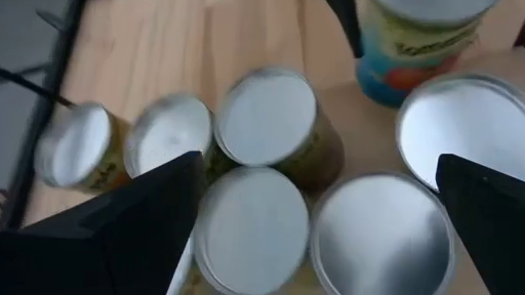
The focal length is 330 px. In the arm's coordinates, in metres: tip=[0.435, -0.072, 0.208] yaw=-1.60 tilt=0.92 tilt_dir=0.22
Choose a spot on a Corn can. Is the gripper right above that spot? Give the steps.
Corn can: pixel (274, 131)
Going straight down, the gripper lands at: (361, 216)
Error right in the image: about -0.047 m
Error up in the image: about 0.053 m
Image right, in the arm's axes = (cos(yaw), sin(yaw)) = (cos(-1.60), sin(-1.60)) = (-0.029, -1.000)
Image up, in the arm's axes = (-sin(yaw), cos(yaw)) = (1.000, -0.029)
Move = error right * image right + error up * image up = -0.047 * (-0.029, -1.000) + 0.053 * (1.000, -0.029) = (0.054, 0.045) m
Target = tip + move = (0.435, -0.072) + (0.054, 0.045) = (0.489, -0.027) m
Length of the move = sqrt(0.054^2 + 0.045^2) = 0.070 m
Lined up (within 0.02 m)? 0.070 >= 0.02, so no
